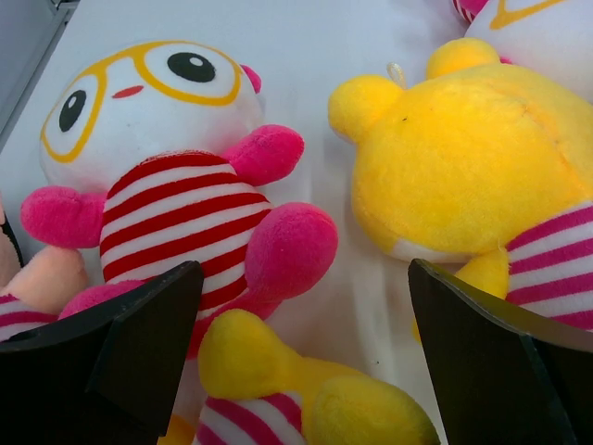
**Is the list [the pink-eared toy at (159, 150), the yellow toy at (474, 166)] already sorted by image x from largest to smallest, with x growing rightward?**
no

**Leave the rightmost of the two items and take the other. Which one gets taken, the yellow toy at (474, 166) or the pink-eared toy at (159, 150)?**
the pink-eared toy

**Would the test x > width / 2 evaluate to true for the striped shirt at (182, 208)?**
no

